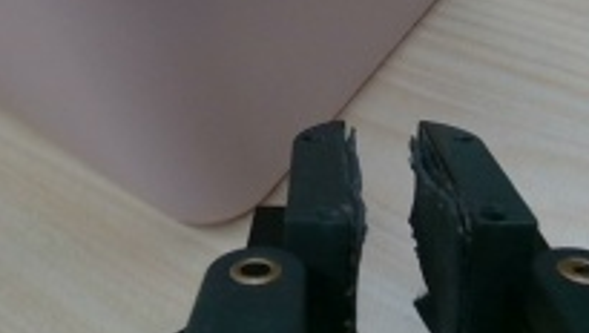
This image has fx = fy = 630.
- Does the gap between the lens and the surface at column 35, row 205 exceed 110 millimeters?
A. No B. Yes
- B
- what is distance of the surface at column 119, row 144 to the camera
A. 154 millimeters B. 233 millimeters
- A
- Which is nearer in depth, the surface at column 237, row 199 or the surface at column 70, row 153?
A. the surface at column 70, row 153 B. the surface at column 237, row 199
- B
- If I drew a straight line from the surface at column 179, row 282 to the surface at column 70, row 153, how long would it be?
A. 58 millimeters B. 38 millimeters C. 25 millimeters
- A
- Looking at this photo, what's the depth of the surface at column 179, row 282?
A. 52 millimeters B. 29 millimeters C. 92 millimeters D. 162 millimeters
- D
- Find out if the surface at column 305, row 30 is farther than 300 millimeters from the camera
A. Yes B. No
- B
